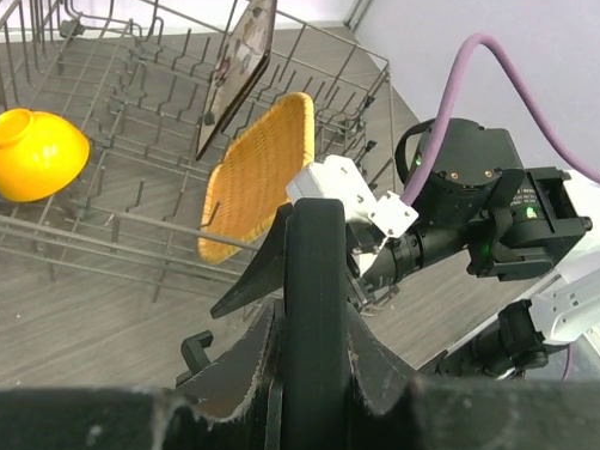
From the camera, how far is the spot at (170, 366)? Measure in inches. Somewhere near 21.4 in.
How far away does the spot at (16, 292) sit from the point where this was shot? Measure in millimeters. Looks like 528 mm.
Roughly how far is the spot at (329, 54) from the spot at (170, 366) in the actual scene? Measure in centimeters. The distance is about 74.1 cm.
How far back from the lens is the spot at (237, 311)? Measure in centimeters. Its depth is about 61.1 cm.
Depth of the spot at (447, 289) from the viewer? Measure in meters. It's roughly 0.775 m from the lens.
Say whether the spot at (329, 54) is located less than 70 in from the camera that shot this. Yes.
